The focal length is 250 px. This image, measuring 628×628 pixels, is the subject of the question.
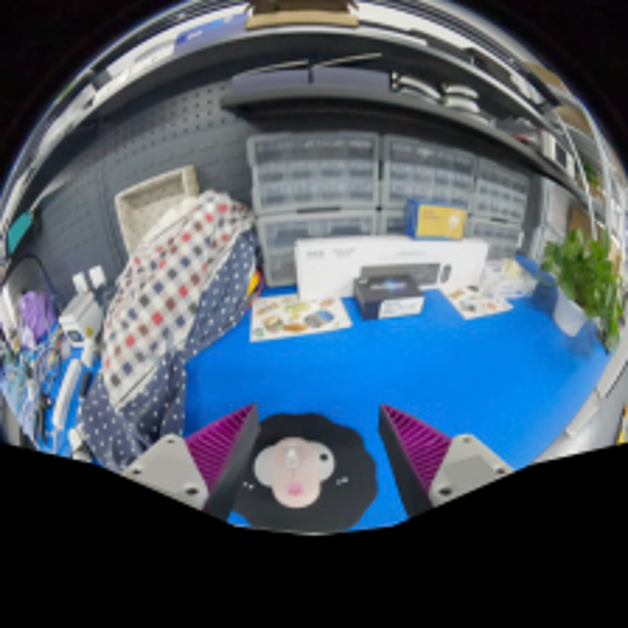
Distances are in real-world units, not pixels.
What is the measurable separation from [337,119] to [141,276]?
0.633 meters

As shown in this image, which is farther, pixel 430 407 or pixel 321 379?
pixel 321 379

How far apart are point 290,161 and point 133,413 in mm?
570

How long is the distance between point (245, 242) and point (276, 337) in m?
0.234

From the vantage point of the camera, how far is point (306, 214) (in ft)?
1.746

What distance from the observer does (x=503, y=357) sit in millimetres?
404

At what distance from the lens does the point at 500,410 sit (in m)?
0.310

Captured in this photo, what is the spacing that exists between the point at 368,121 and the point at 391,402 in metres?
0.702

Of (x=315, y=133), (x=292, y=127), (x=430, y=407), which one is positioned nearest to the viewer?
(x=430, y=407)

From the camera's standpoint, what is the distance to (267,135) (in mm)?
401

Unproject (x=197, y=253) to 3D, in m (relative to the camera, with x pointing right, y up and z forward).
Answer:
(-0.232, 0.118, 0.437)

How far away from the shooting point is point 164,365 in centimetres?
37.8

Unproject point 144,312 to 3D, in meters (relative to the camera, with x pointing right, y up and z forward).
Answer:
(-0.301, 0.001, 0.358)

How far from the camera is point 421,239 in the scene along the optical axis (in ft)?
1.714

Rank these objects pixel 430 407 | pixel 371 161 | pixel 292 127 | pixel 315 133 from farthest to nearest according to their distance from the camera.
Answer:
pixel 292 127, pixel 371 161, pixel 315 133, pixel 430 407

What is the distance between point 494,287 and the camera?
560 millimetres

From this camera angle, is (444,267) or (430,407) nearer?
(430,407)

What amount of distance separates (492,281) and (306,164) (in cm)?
58.8

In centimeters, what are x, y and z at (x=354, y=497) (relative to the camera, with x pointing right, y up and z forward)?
(5.1, -23.7, 24.4)

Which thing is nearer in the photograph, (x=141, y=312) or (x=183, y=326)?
(x=141, y=312)

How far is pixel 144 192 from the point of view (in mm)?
528

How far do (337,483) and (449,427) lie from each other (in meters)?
0.193

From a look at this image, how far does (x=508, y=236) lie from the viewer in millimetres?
610
